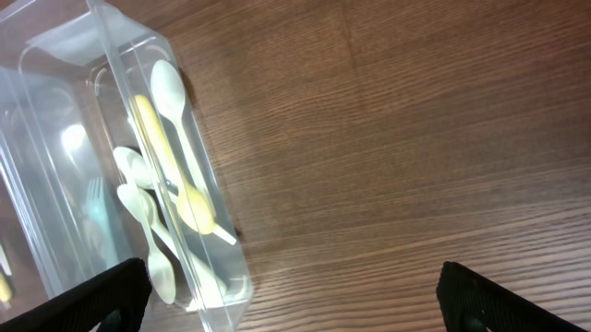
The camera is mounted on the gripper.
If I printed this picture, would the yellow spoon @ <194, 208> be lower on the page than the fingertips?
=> No.
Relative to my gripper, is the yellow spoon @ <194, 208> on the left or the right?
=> Should be left.
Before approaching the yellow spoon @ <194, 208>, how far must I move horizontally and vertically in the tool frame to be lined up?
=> Go 0.099 m to the left and 0.093 m down.
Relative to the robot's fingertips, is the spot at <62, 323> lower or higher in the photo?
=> The spot at <62, 323> is lower in the photo.
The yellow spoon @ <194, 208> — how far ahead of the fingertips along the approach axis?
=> Approximately 0.181 m.
